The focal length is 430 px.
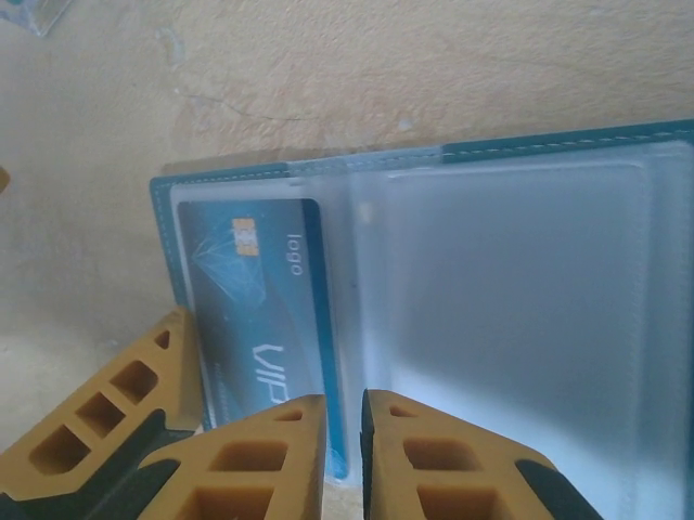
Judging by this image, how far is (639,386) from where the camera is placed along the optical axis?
3.48 inches

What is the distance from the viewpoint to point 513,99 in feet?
0.301

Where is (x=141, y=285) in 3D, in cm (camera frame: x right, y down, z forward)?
(-8.2, 1.1, 17.2)

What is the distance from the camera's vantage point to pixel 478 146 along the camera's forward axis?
9.5cm

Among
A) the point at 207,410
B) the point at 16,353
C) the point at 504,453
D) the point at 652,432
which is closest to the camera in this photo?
the point at 504,453

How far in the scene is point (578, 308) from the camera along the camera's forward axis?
0.295 feet

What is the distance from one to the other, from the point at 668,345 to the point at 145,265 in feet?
0.544

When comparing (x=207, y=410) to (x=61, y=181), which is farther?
(x=61, y=181)

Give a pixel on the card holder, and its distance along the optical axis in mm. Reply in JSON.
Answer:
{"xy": [521, 326], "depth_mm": 97}

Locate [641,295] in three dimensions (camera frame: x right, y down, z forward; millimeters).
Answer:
(60, 8, 86)

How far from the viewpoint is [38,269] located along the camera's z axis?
21.0cm

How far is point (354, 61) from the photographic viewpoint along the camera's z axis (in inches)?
4.21

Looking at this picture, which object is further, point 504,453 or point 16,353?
point 16,353

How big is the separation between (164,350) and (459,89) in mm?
109

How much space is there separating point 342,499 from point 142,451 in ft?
0.228

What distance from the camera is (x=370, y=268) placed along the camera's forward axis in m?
0.112

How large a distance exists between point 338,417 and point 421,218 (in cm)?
6.7

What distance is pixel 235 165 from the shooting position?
0.133m
